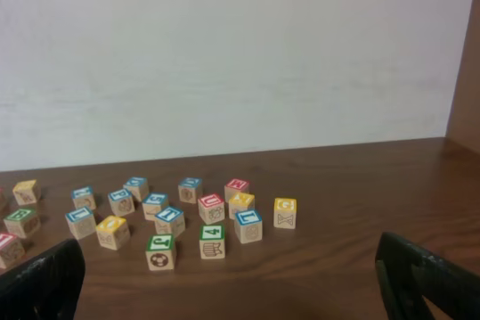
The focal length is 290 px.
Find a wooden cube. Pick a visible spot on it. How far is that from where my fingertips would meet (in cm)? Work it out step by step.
Where the fingertips would meet: pixel (222, 264), depth: about 9.5 cm
Wooden cube: pixel (161, 252), depth: about 33.8 cm
Forward = object depth - fingertip depth = 33.8 - 9.5 = 24.3 cm
Right of the fingertips: about -7.2 cm
Down from the fingertips: about 7.6 cm
Total distance = sqrt(forward^2 + right^2 + down^2) = sqrt(24.3^2 + (-7.2)^2 + 7.6^2) = 26.5 cm
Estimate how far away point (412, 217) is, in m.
0.413
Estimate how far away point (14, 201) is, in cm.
50.6
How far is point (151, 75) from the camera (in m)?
0.564
